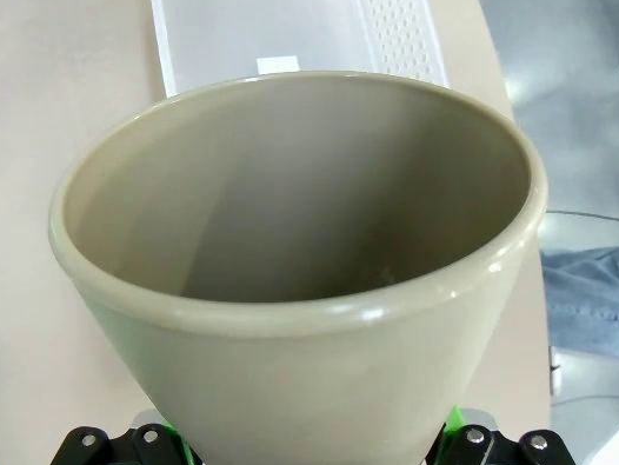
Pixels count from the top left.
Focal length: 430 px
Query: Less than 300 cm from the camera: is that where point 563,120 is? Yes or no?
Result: yes
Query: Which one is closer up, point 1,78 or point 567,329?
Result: Point 1,78, it seems.
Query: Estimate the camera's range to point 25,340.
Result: 26.2 cm.
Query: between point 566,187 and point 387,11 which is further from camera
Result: Point 566,187 sits farther back.
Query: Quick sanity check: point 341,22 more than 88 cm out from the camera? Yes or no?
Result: no
